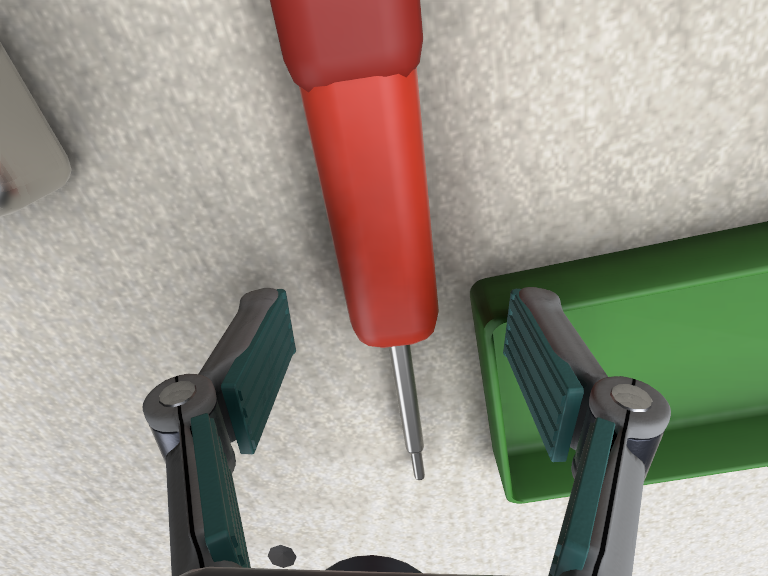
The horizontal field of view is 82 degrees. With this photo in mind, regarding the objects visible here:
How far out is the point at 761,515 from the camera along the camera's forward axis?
0.791 ft

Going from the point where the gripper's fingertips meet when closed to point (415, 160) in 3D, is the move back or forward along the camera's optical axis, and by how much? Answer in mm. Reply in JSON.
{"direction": "back", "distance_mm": 19}

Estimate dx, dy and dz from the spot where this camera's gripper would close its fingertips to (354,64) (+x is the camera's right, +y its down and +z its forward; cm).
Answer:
(-1.1, -6.5, -3.5)

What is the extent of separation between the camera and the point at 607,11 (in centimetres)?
11.9

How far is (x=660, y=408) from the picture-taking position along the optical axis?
0.295 feet

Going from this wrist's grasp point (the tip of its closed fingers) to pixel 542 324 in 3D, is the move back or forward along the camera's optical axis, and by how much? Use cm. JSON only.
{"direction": "back", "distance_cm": 1.9}

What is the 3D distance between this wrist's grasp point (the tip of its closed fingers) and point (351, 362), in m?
0.051

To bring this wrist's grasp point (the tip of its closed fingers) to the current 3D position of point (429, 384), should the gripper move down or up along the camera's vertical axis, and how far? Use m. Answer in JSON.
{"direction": "down", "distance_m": 0.026}

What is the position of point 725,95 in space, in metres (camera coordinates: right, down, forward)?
(0.100, -0.057, 0.131)

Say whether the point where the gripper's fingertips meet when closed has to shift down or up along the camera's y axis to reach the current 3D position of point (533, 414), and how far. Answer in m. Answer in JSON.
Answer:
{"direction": "down", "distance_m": 0.019}

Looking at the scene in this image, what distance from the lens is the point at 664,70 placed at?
0.127m

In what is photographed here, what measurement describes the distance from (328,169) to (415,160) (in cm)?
2.3

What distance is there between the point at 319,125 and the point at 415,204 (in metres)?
0.032

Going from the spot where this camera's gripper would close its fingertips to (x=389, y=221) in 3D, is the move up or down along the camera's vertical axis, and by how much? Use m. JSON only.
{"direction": "up", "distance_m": 0.033}

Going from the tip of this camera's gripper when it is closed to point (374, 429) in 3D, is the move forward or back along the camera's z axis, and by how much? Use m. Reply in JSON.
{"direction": "forward", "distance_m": 0.065}

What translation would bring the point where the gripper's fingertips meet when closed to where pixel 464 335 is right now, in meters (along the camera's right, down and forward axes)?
(0.027, 0.004, 0.039)

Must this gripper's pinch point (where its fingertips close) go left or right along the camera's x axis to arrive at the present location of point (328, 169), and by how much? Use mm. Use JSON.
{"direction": "left", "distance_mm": 19}

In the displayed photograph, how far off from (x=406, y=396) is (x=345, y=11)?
5.02 inches

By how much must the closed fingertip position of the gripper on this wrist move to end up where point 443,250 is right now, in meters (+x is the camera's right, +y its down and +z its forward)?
(0.016, -0.028, 0.020)

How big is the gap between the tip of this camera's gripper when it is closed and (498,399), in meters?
0.049
